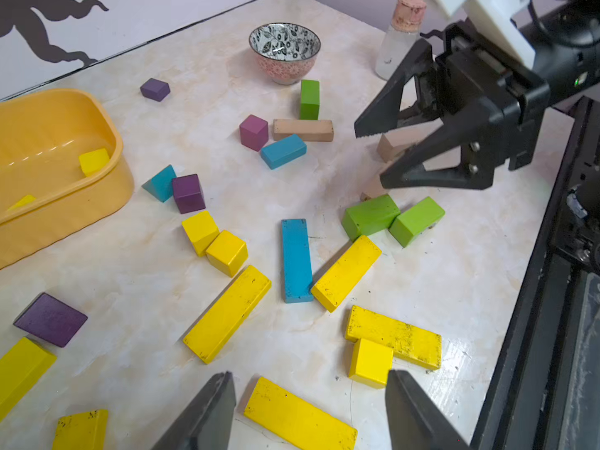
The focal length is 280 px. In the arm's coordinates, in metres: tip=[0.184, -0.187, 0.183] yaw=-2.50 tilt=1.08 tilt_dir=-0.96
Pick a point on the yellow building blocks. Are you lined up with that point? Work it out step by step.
Yellow building blocks: at (301, 423)
Spot straight below the gripper: (295, 416)
Error right in the image: about 0.005 m
Error up in the image: about -0.005 m
Image right, in the arm's axes = (cos(yaw), sin(yaw)) = (cos(-2.50), sin(-2.50)) = (-0.801, -0.598)
Image up, in the arm's axes = (-sin(yaw), cos(yaw)) = (0.598, -0.801)
Move = error right * image right + error up * image up = 0.005 * (-0.801, -0.598) + (-0.005) * (0.598, -0.801) = (-0.007, 0.001) m
Goal = tip + move = (0.184, -0.187) + (-0.007, 0.001) = (0.177, -0.186) m
Length of the move = sqrt((-0.007)^2 + 0.001^2) = 0.007 m
Lined up (within 0.02 m)? 0.007 < 0.02, so yes
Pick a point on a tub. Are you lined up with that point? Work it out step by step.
Tub: at (12, 234)
Spot straight below the gripper: (295, 416)
Error right in the image: about -0.265 m
Error up in the image: about 0.129 m
Image right, in the arm's axes = (cos(yaw), sin(yaw)) = (cos(-2.50), sin(-2.50)) = (-0.801, -0.598)
Image up, in the arm's axes = (-sin(yaw), cos(yaw)) = (0.598, -0.801)
Move = error right * image right + error up * image up = -0.265 * (-0.801, -0.598) + 0.129 * (0.598, -0.801) = (0.289, 0.055) m
Goal = tip + move = (0.184, -0.187) + (0.289, 0.055) = (0.473, -0.132) m
Length of the move = sqrt(0.289^2 + 0.055^2) = 0.294 m
Lined up (within 0.02 m)? 0.294 >= 0.02, so no
